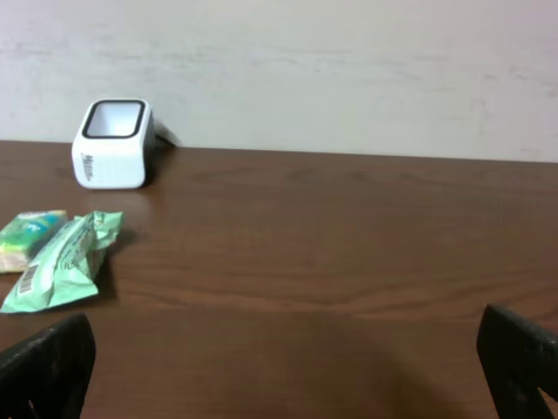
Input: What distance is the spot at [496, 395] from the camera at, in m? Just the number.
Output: 0.088
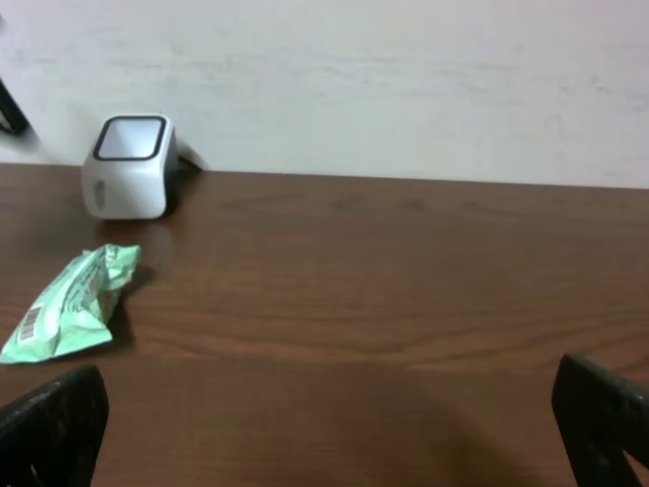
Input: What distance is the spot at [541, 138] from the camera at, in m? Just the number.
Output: 0.555
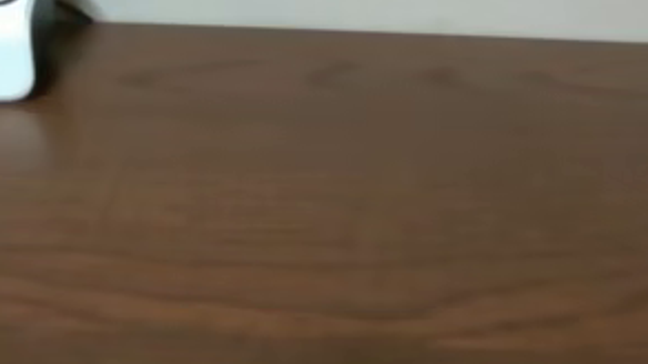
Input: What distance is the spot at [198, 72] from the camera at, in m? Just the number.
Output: 0.524
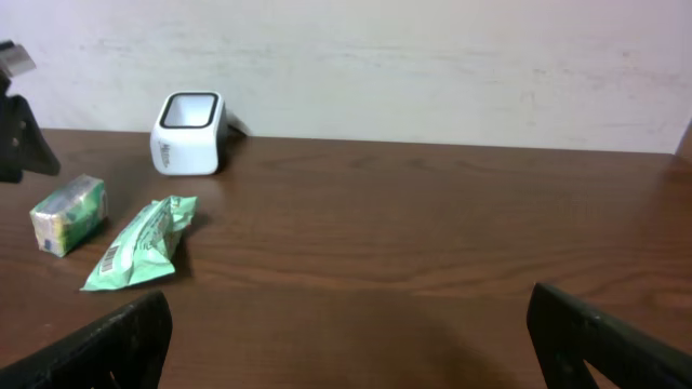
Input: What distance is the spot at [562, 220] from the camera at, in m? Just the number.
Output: 0.412
